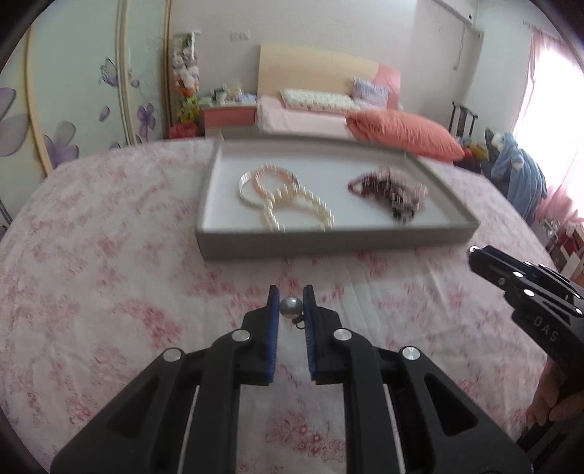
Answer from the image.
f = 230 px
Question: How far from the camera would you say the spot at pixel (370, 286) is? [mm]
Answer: around 179 mm

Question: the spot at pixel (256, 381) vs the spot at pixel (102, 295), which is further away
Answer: the spot at pixel (102, 295)

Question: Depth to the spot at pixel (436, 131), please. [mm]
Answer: around 1084 mm

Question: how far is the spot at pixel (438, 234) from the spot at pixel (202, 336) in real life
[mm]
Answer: around 243 mm

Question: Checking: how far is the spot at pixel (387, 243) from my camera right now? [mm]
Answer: around 199 mm

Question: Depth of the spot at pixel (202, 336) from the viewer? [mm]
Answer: around 133 mm

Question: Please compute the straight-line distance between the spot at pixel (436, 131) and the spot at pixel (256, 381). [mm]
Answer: around 1559 mm

